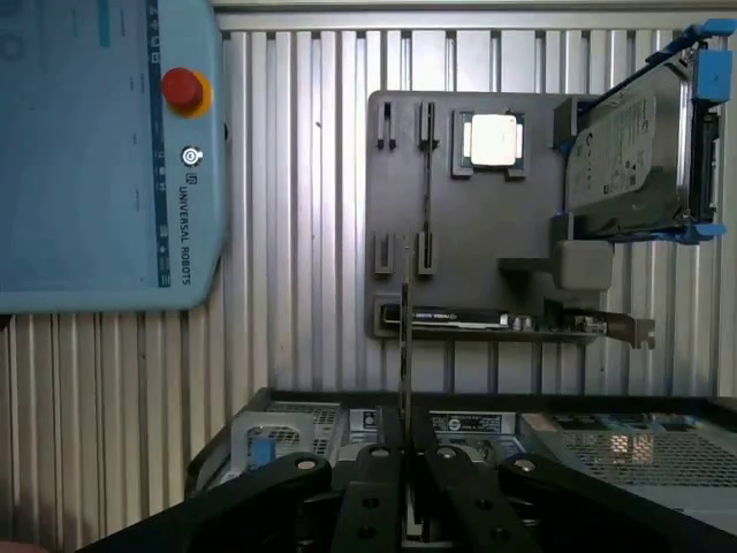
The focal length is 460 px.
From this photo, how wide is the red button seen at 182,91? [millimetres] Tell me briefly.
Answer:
The red button seen at 182,91: about 30 mm.
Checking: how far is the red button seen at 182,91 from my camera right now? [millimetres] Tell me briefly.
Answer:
Close to 342 mm.
